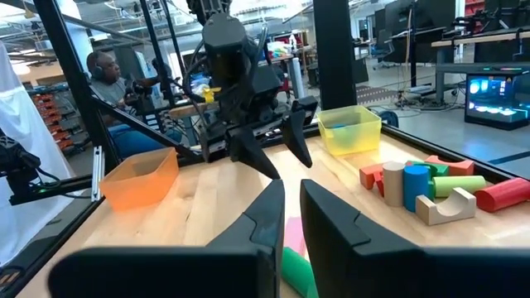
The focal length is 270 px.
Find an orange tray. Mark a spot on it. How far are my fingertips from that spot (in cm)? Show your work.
Where the fingertips would meet: at (290, 195), depth ≈ 10.9 cm
Orange tray: at (135, 186), depth ≈ 55.4 cm
Forward = object depth - fingertip depth = 55.4 - 10.9 = 44.5 cm
Right of the fingertips ≈ -27.3 cm
Down from the fingertips ≈ 5.9 cm
Total distance = √(forward² + right² + down²) = √(44.5² + (-27.3)² + 5.9²) = 52.5 cm
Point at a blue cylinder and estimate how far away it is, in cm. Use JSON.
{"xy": [416, 172], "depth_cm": 36.1}
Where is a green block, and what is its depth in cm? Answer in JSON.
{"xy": [439, 169], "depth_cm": 41.2}
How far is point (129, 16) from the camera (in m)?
3.91
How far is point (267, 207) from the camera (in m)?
0.08
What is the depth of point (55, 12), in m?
0.60
